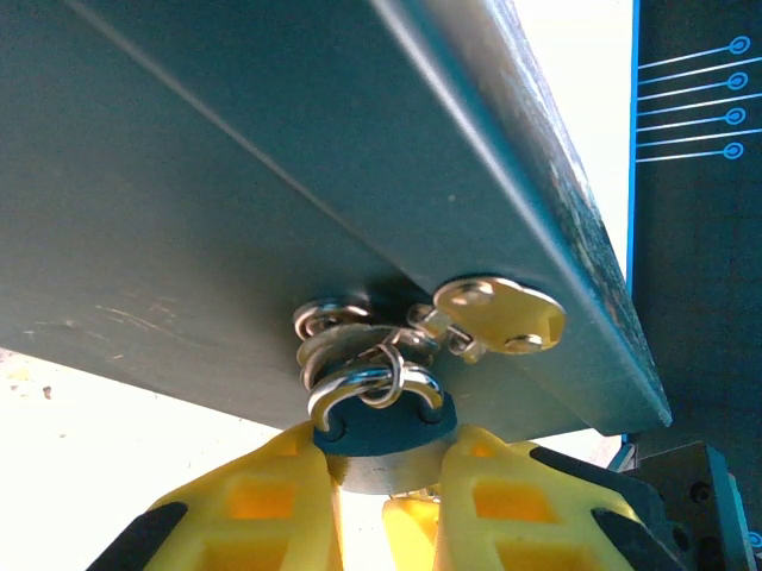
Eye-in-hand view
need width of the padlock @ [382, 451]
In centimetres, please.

Approximately 2.4 centimetres.

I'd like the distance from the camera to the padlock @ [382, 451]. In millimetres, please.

About 77 millimetres.

